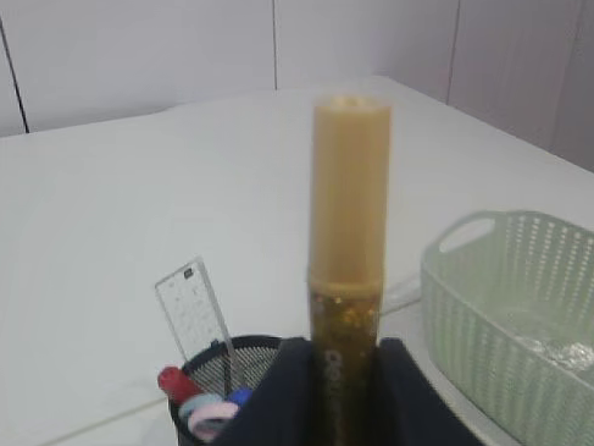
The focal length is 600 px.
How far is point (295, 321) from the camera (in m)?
0.521
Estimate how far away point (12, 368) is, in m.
0.472
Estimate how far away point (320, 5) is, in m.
1.008
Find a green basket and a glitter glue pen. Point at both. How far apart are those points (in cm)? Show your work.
Green basket: pixel (578, 341), depth ≈ 50.4 cm
Glitter glue pen: pixel (350, 124), depth ≈ 9.3 cm
Difference across the image ≈ 23.4 cm
Depth difference = 50.4 - 9.3 = 41.1 cm
Straight-line distance = sqrt(difference across the image^2 + depth difference^2) = sqrt(23.4^2 + 41.1^2) = 47.3 cm
